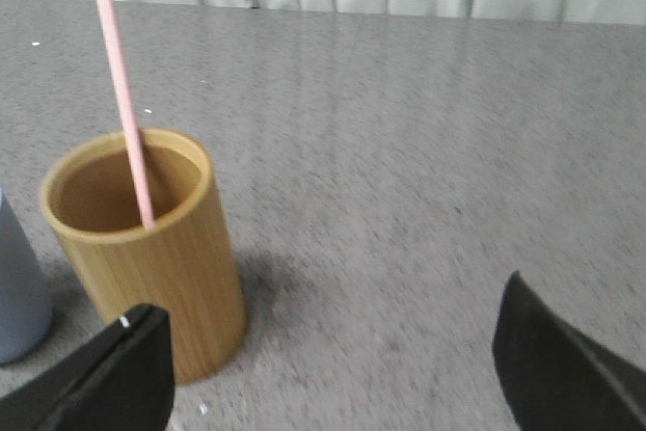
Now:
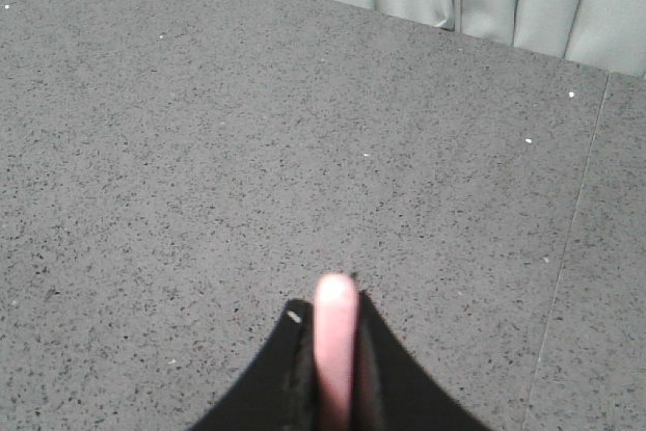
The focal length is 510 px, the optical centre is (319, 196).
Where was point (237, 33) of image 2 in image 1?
[96, 33]
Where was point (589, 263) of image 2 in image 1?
[350, 109]
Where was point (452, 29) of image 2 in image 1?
[258, 7]
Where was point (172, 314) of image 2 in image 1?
hidden
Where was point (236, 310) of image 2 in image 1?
hidden
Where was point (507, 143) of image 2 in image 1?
[299, 62]
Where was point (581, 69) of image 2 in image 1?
[347, 16]
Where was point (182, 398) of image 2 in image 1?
hidden
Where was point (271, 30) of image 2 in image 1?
[123, 27]
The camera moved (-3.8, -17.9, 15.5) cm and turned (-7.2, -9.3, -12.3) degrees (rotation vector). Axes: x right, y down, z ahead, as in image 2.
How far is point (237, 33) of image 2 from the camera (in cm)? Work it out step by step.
Same point in image 1: (96, 33)
Lens distortion: small
Without the rotation = (96, 33) rotated by (7.2, 9.3, 12.3) degrees = (225, -66)
Shift in y = -66 - 33 = -99 px
Pixels from centre = -66 - 196 = -262 px
Depth = (focal length * move down - pixels from centre * move ahead) / shift = (510 * (-17.9) - (-262) * 15.5) / (-99) = (-9129 - (-4061)) / (-99) = -5068 / (-99) = 51.2 cm
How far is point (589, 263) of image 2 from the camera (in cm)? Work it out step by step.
Same point in image 1: (350, 109)
Lens distortion: small
Without the rotation = (350, 109) rotated by (7.2, 9.3, 12.3) degrees = (463, 57)
Shift in y = 57 - 263 = -206 px
Pixels from centre = 57 - 196 = -139 px
Depth = (focal length * move down - pixels from centre * move ahead) / shift = (510 * (-17.9) - (-139) * 15.5) / (-206) = (-9129 - (-2154.5)) / (-206) = -6974.5 / (-206) = 33.9 cm
